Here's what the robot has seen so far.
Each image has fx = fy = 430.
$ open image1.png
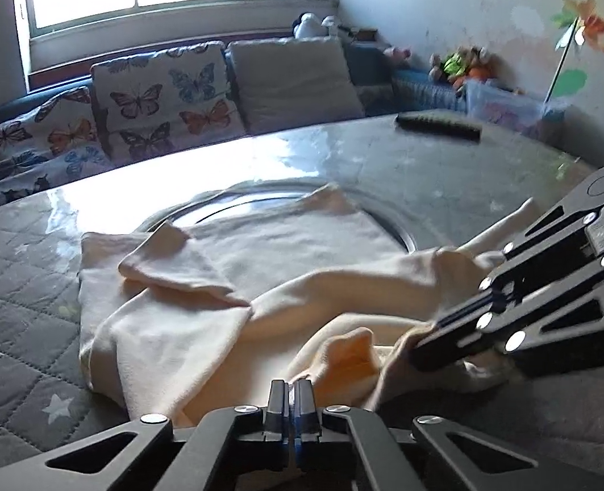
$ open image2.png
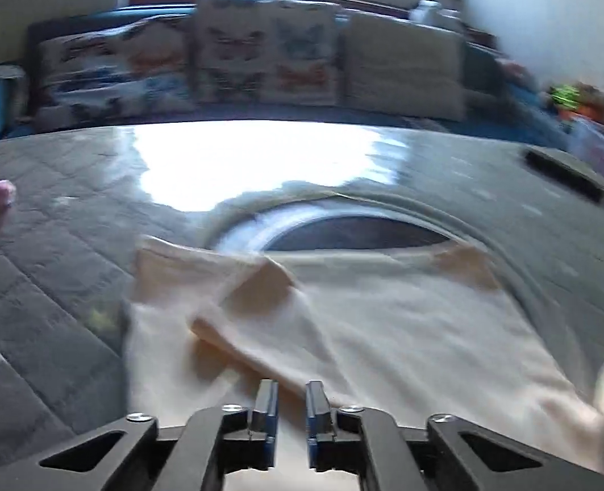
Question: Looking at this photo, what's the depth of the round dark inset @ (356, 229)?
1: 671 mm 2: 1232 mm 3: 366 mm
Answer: 3

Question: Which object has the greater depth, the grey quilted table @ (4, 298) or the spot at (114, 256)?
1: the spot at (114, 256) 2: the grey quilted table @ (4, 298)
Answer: 1

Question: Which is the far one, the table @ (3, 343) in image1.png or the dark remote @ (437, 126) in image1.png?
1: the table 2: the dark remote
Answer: 2

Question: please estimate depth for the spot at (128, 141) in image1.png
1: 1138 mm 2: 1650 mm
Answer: 2

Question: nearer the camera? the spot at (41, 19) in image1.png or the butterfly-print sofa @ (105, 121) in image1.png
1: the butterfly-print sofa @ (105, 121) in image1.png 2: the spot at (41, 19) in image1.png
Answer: 1

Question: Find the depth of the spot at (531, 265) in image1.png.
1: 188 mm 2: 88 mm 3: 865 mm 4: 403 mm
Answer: 1

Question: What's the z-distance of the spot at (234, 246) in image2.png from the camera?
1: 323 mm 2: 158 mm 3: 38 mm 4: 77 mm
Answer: 1

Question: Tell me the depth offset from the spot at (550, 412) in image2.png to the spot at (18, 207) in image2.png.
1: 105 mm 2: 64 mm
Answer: 1

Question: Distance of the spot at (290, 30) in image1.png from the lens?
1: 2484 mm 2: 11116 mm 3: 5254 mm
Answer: 1

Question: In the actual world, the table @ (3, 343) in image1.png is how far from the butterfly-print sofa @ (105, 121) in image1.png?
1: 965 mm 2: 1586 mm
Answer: 2

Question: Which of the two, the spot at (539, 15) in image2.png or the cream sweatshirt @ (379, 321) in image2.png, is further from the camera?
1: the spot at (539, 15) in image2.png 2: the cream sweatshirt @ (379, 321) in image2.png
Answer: 1

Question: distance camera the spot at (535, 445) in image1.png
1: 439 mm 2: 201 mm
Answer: 2

